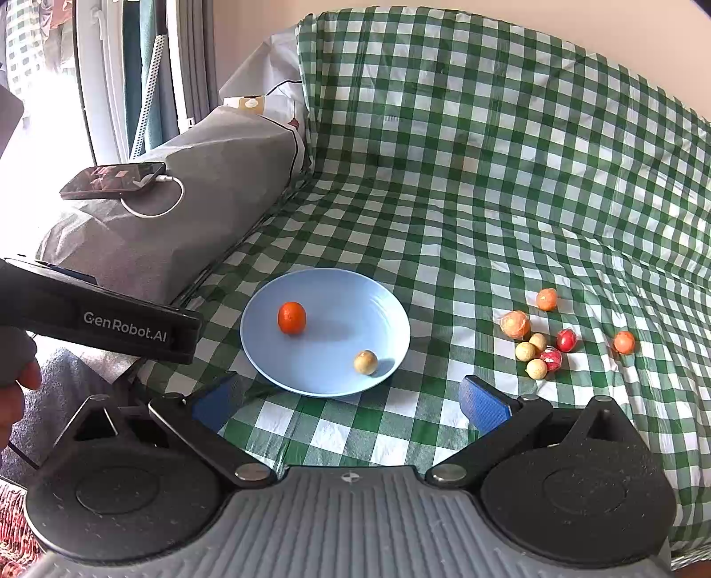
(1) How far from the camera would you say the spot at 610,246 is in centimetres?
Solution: 58.2 cm
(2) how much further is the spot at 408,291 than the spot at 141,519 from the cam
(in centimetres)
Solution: 43.9 cm
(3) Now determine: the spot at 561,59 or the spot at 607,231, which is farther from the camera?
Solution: the spot at 607,231
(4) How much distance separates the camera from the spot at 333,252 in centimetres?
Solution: 52.4 cm
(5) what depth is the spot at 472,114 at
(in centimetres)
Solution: 58.7 cm
